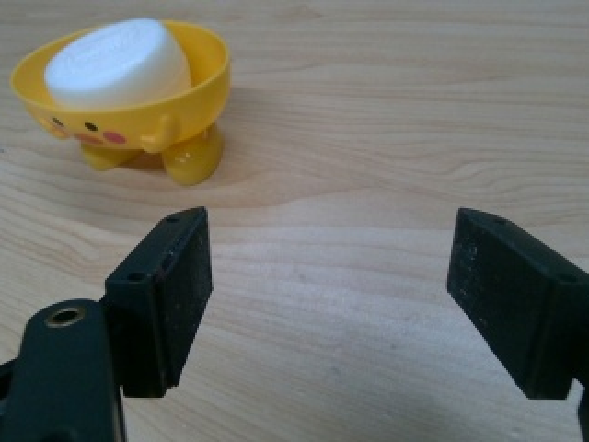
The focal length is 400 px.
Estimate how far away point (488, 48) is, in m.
0.240
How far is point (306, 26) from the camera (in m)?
0.293
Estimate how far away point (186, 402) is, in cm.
14.7
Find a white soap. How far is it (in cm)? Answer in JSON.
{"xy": [120, 69], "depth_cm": 17.6}
